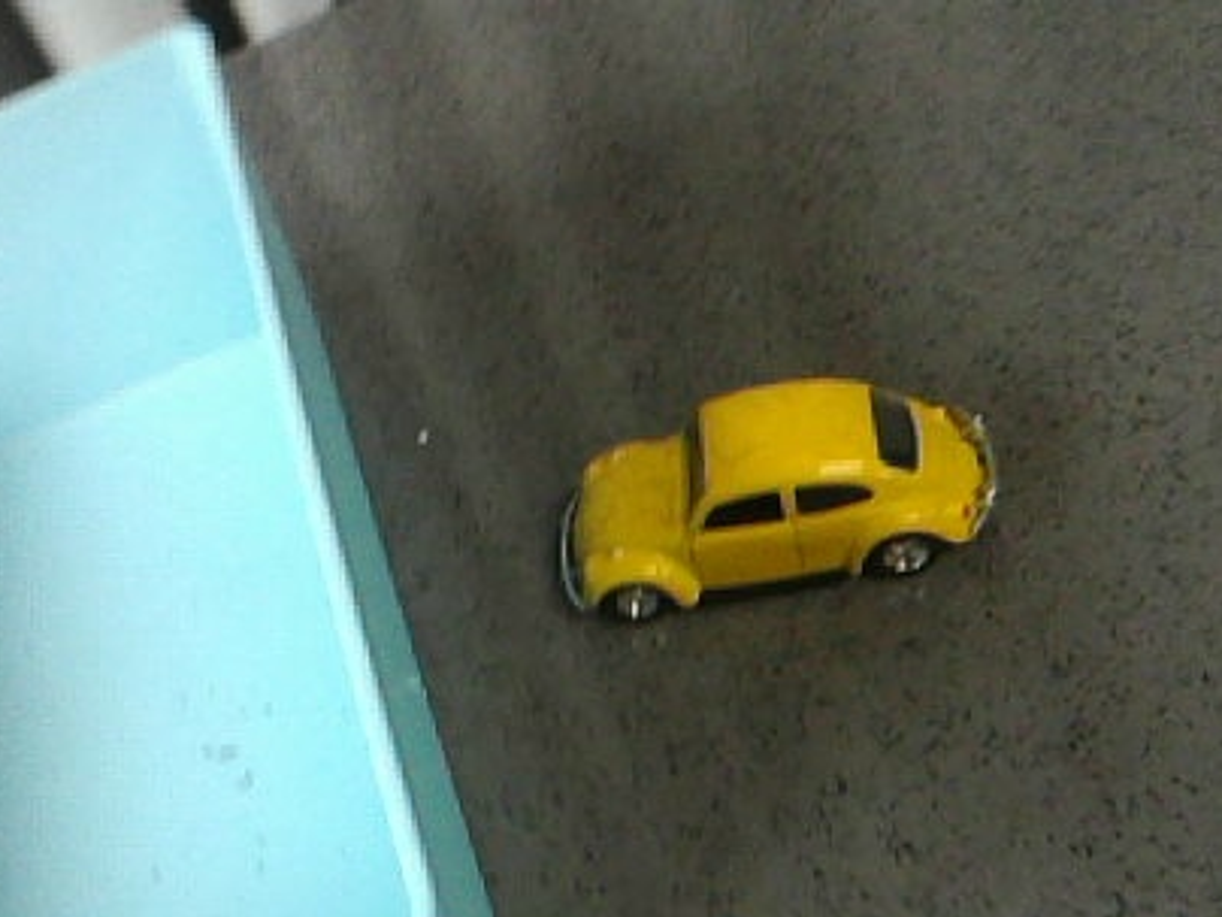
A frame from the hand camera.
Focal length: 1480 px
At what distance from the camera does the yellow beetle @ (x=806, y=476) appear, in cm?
36.4 centimeters
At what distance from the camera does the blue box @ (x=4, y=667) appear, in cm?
45.0 centimeters
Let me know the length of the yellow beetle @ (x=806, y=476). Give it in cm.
11.2 centimeters
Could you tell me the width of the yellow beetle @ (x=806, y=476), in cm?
5.0 centimeters
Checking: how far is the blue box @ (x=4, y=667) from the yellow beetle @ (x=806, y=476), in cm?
24.8 centimeters
